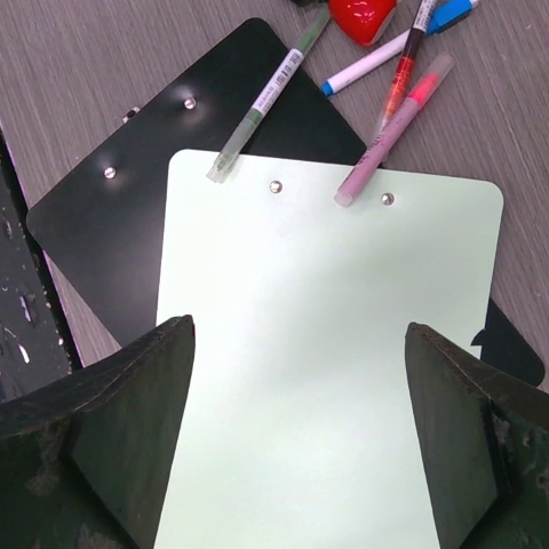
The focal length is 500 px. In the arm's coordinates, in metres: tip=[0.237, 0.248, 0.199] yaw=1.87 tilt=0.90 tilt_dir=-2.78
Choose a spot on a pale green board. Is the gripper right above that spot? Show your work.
Pale green board: pixel (304, 277)
Going straight down, the gripper lands at: (320, 305)
Offset right in the image ~ -0.010 m
Offset up in the image ~ 0.019 m
Image right, in the arm's axes = (cos(yaw), sin(yaw)) = (cos(1.87), sin(1.87)) = (-0.295, 0.956)
Image up, in the arm's axes = (-sin(yaw), cos(yaw)) = (-0.956, -0.295)
Move = offset right * image right + offset up * image up = -0.010 * (-0.295, 0.956) + 0.019 * (-0.956, -0.295) = (-0.015, -0.015) m
Goal = tip + move = (0.237, 0.248) + (-0.015, -0.015) = (0.222, 0.233) m
Distance to move = sqrt((-0.015)**2 + (-0.015)**2) = 0.021 m
Lined up (within 0.02 m)? 0.021 >= 0.02, so no
